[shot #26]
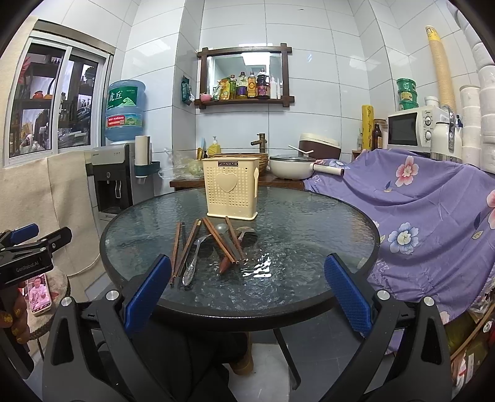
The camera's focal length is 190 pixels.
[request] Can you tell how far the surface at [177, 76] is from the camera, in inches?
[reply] 39.6 inches.
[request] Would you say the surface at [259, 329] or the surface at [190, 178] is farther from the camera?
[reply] The surface at [190, 178].
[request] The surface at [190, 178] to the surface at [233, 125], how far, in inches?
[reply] 23.0 inches.
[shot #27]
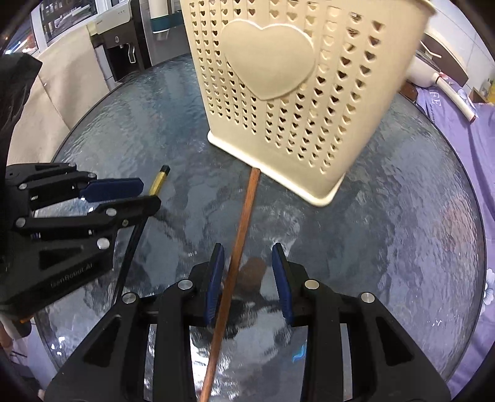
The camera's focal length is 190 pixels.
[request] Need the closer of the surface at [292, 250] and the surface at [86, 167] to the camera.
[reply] The surface at [292, 250].
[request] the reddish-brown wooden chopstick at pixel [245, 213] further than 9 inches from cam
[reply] No.
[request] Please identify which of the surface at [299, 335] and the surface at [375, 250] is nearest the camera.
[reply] The surface at [299, 335].
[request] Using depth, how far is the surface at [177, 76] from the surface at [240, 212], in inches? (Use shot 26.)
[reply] 43.0 inches.
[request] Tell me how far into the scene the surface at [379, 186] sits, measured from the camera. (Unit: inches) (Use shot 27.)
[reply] 6.4 inches.
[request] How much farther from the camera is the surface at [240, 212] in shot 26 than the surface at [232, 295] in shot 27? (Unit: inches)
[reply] 14.6 inches.
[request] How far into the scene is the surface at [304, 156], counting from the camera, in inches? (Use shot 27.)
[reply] 4.7 inches.
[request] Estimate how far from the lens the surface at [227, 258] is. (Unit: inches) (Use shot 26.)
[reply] 11.4 inches.
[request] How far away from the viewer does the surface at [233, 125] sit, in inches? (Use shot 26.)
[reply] 55.5 inches.
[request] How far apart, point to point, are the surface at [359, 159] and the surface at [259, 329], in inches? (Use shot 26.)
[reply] 50.2 inches.
